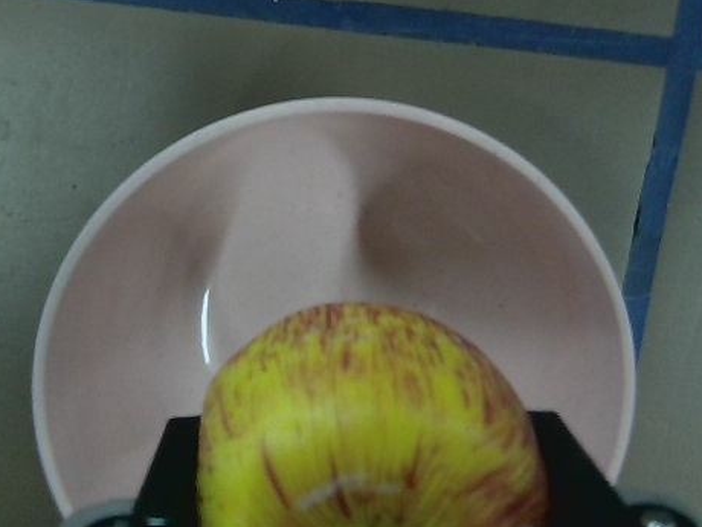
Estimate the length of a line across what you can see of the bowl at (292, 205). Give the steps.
Physical span ≈ 15.3 cm
Edges: (41, 315), (615, 280)
Apparent span = √((615 - 41)² + (315 - 280)²) = 575 px
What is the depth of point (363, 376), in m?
0.128
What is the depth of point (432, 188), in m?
0.227
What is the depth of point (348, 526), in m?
0.122
